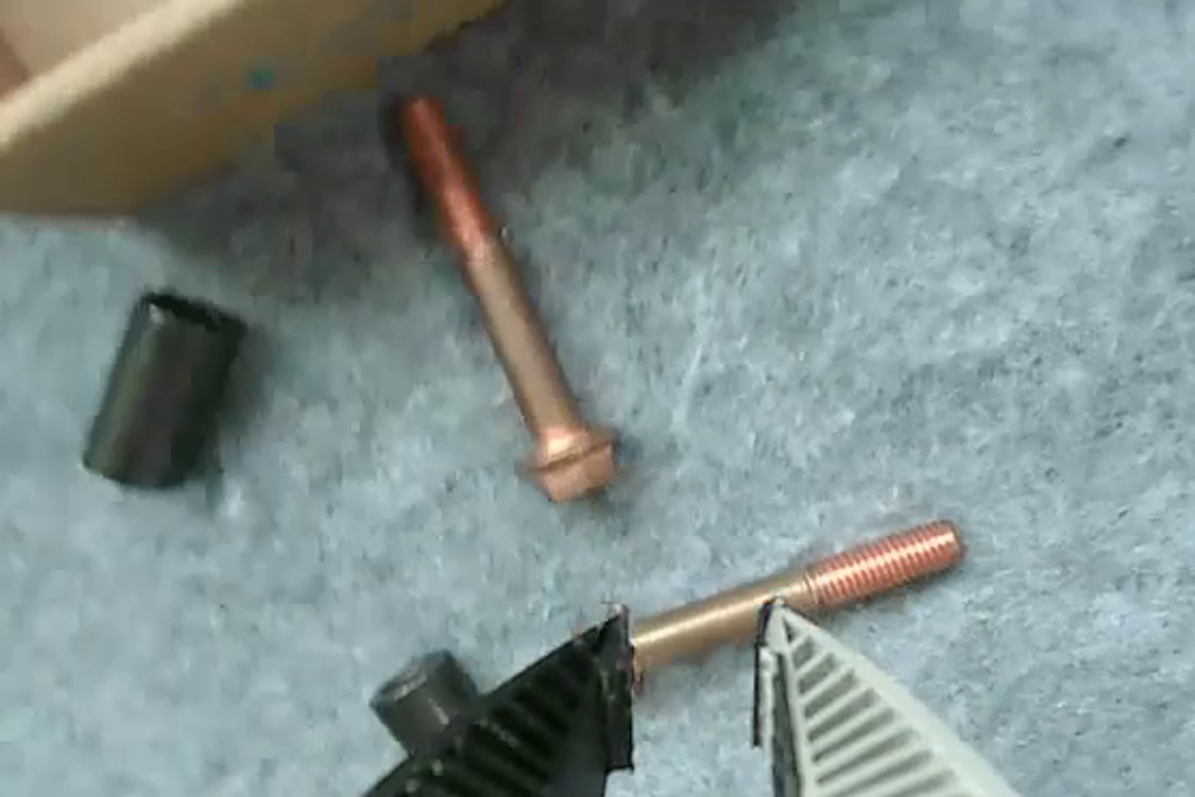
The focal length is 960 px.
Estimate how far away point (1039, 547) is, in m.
0.184
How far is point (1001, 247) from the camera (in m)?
0.171
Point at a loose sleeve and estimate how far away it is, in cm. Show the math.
Pixel: (161, 388)
Opposite edges: (132, 488), (195, 301)
Span in pixels = √((195 - 132)² + (488 - 301)²) = 197 px
Actual span ≈ 3.5 cm
Depth = focal length · actual span / span in pixels = 960 · 3.5 / 197 = 17.1 cm
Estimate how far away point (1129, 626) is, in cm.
18.7
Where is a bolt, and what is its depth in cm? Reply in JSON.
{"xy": [836, 573], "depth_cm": 18.1}
